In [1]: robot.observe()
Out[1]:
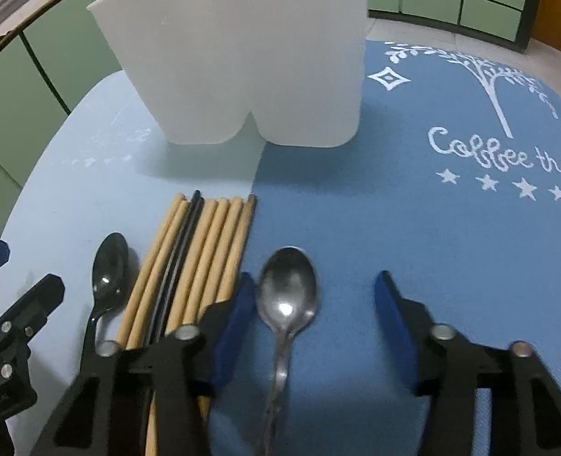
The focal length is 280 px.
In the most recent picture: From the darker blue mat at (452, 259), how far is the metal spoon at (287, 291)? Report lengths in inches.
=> 3.2 in
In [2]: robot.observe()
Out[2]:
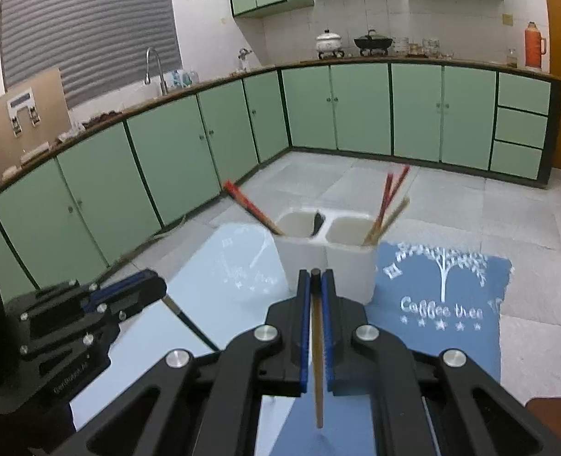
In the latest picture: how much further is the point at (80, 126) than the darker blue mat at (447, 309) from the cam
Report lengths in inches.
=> 32.3 in
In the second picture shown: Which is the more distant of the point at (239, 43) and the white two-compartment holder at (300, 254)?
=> the point at (239, 43)
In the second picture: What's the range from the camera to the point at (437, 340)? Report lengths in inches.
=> 12.8 in
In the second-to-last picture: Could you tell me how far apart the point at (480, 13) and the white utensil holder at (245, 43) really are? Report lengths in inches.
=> 69.9 in
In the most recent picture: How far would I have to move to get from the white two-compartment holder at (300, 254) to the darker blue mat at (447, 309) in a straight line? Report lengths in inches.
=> 9.5 in
